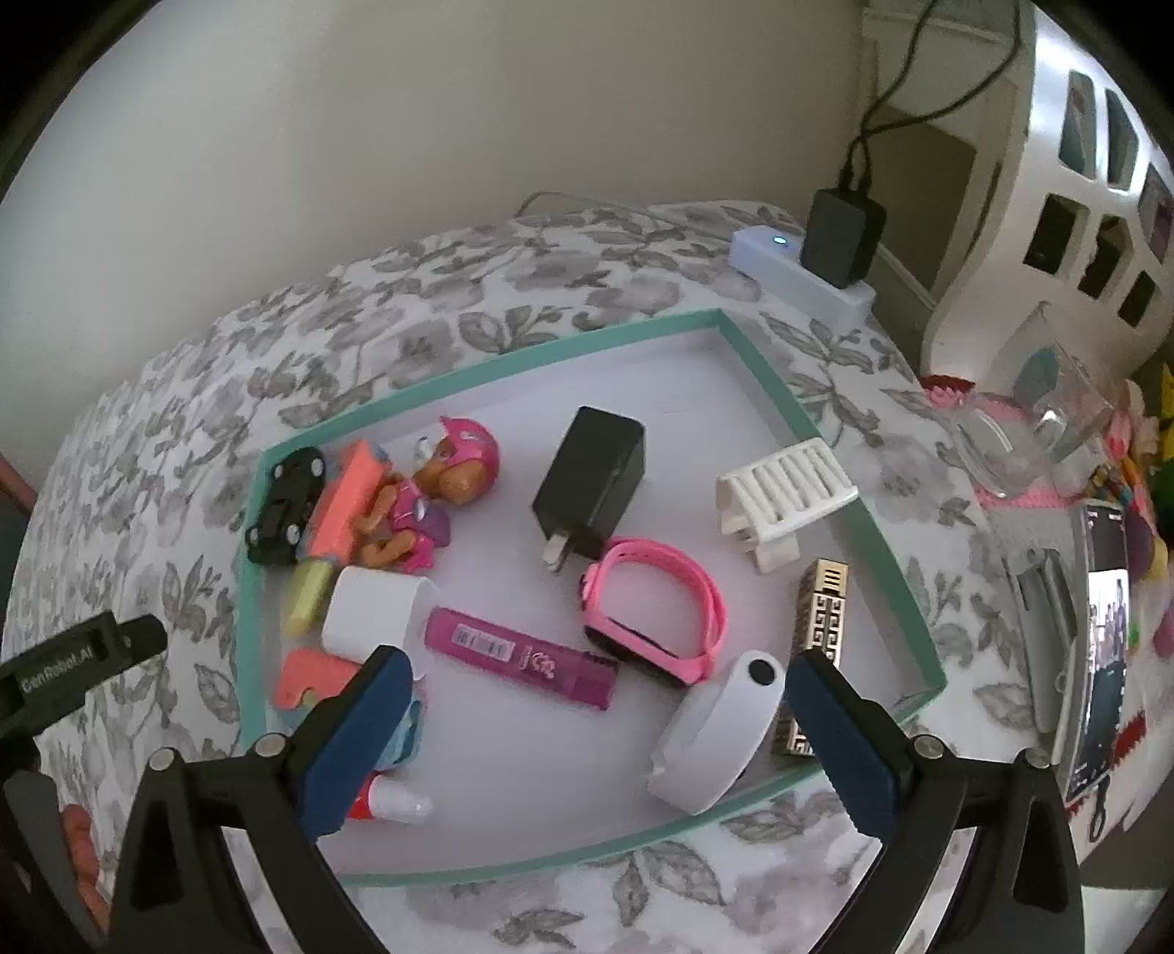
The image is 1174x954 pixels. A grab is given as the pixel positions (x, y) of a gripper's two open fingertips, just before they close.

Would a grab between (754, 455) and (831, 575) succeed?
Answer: Yes

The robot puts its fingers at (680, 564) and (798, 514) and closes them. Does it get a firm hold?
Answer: No

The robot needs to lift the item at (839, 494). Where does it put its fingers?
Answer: [[735, 452], [828, 591]]

